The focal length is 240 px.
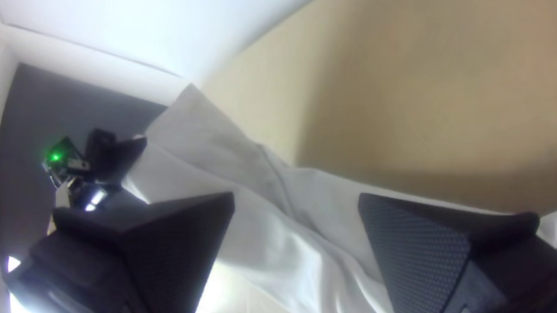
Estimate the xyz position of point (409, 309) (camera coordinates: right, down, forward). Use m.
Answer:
(0.045, 0.056, 0.063)

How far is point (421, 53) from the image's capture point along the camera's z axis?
0.176 m

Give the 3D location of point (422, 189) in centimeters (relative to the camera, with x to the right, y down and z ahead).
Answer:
(11.4, 2.8, 16.4)

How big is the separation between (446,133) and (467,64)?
0.063 metres

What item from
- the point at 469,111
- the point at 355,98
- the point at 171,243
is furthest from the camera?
the point at 355,98

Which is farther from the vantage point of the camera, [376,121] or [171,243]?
[376,121]

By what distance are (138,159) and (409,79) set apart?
30.2 cm

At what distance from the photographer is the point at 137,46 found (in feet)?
2.600

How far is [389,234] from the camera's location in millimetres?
80

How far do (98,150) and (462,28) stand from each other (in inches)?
16.96

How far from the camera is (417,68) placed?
0.179 meters

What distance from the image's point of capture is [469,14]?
133 mm

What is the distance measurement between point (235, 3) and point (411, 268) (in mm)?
694

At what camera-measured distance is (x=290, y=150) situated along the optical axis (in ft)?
0.991

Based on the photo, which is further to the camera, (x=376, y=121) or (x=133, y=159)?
(x=133, y=159)

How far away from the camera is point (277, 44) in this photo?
38.2 centimetres

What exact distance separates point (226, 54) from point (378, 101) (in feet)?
2.551

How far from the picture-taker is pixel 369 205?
97 mm

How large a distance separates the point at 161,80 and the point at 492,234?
136.9 centimetres

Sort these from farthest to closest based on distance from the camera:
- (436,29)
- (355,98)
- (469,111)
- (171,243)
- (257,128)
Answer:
(257,128), (355,98), (436,29), (469,111), (171,243)

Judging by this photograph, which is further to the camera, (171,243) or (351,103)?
(351,103)

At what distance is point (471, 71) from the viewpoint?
13.7cm

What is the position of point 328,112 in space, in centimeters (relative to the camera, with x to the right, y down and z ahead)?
(5.6, -5.0, 26.2)
